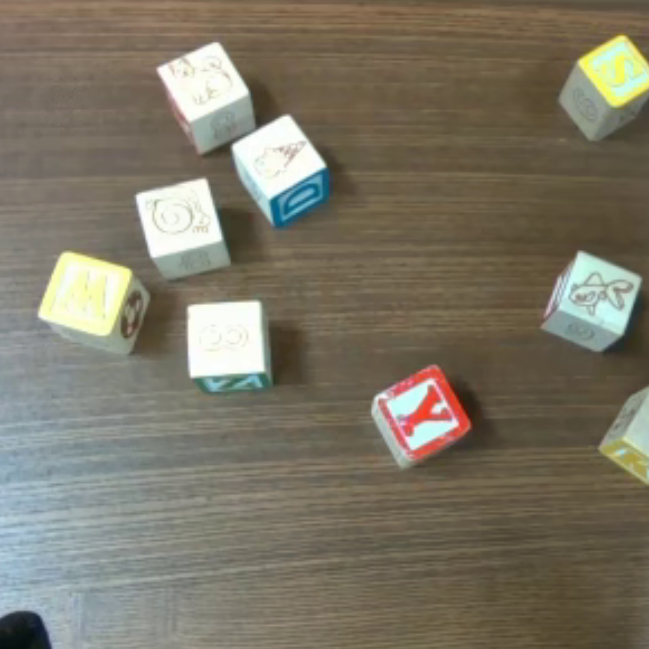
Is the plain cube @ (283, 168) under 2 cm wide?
No.
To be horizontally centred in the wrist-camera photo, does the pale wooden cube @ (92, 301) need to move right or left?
right
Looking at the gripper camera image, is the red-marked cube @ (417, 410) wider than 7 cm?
No.
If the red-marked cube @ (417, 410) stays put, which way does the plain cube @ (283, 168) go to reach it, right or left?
right
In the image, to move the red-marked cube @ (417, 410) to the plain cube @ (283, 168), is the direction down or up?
up
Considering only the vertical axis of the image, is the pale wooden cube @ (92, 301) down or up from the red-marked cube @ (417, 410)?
up
